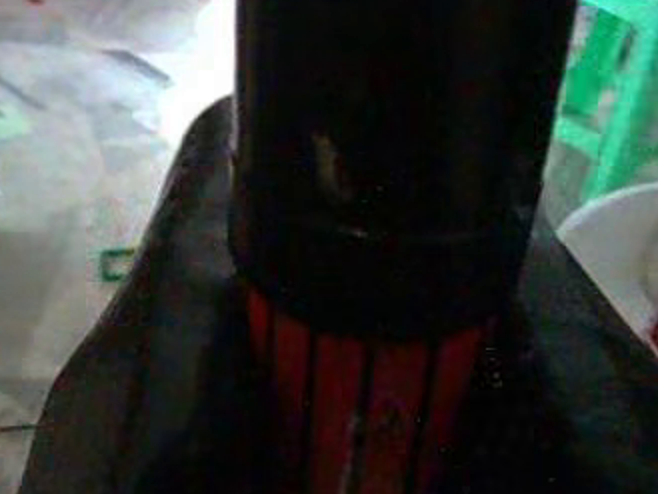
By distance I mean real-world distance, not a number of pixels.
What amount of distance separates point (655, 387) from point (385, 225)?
2.3 cm

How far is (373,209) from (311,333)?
0.012m

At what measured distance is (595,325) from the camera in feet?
0.215

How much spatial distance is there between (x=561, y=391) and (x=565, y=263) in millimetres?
14

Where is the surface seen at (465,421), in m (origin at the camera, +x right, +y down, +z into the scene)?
(0.011, 0.014, 0.070)

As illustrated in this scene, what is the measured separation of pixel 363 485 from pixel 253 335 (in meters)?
0.017

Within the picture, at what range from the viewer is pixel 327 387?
0.065 m

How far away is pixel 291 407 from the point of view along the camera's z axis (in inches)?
2.66

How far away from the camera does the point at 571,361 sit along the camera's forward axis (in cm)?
6.3

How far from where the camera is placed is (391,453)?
70 mm

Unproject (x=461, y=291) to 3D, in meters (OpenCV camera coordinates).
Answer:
(0.010, 0.003, 0.063)

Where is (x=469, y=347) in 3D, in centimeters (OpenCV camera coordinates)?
(1.1, 0.8, 6.7)

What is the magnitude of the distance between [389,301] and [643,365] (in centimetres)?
1.9

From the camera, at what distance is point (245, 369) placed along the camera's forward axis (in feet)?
0.207

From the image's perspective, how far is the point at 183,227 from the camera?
0.073 metres

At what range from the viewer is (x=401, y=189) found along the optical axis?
5.6cm

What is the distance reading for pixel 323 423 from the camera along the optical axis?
0.068 metres
